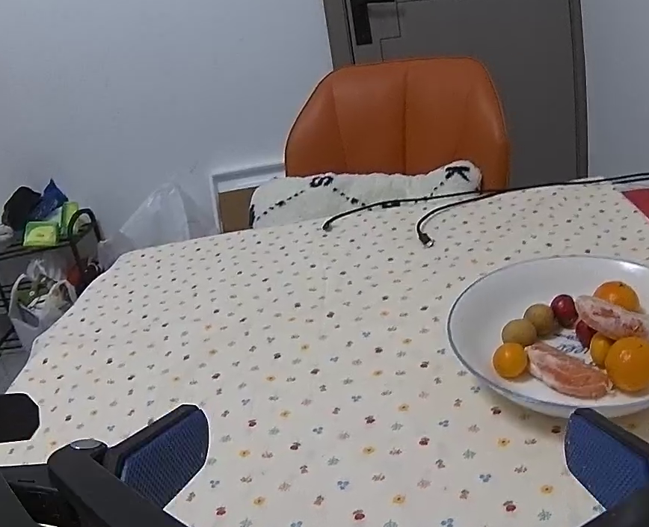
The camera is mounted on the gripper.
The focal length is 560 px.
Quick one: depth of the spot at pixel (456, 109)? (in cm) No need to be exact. roughly 105 centimetres
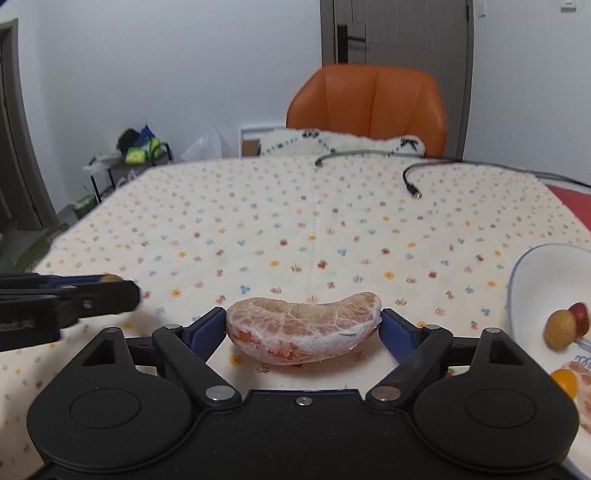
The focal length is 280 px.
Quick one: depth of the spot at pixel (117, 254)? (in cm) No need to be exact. roughly 25 centimetres
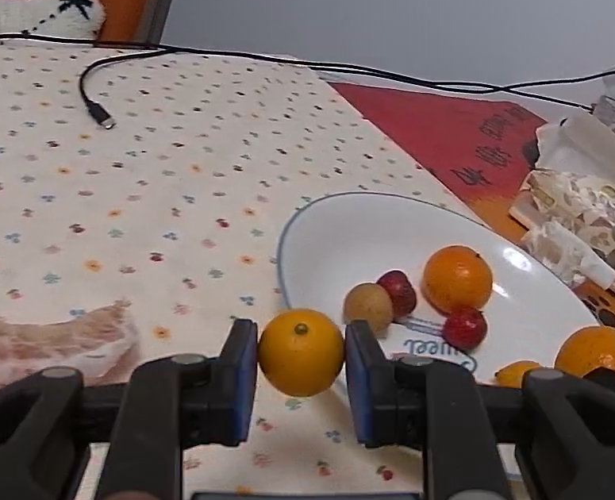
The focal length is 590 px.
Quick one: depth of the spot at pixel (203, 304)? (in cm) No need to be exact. roughly 29 centimetres
